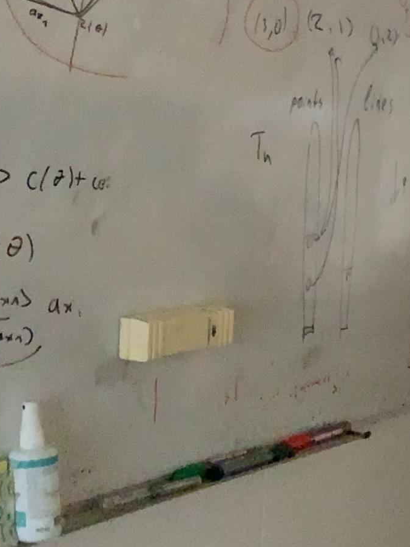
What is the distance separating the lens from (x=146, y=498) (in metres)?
1.01

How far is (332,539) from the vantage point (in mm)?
1350

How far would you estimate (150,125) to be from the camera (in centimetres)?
97

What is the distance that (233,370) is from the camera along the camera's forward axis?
3.67 ft

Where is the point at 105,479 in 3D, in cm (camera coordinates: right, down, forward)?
(-10, 21, 99)

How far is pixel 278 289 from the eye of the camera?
116cm

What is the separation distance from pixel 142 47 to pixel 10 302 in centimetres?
28

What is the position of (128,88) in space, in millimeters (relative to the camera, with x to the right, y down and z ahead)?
(-75, -181, 941)

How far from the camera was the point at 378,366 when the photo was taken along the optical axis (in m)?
1.35

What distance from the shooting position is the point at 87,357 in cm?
95

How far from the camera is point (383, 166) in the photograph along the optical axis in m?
1.30

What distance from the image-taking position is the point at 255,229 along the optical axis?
1.11m

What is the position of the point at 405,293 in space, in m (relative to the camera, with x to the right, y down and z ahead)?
(0.28, 0.03, 1.38)
